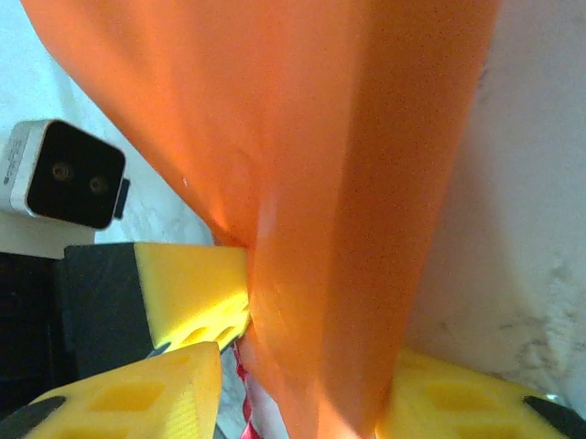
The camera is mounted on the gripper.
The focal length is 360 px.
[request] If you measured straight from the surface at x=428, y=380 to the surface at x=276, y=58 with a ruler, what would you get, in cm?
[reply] 7.6 cm
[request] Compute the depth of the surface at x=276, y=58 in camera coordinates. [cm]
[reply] 8.2 cm
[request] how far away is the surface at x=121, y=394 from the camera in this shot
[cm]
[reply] 7.1 cm
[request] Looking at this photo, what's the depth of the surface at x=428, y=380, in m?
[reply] 0.071 m
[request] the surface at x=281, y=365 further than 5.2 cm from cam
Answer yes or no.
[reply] Yes
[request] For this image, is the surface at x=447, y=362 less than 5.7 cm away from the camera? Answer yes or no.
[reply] No
